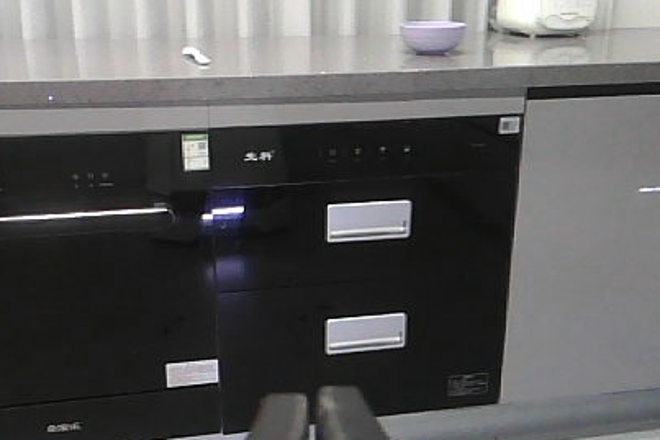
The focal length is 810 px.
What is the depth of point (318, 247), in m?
1.501
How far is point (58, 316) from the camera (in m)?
1.435
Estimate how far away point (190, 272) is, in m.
1.463
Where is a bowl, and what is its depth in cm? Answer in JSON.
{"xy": [424, 36], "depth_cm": 156.2}
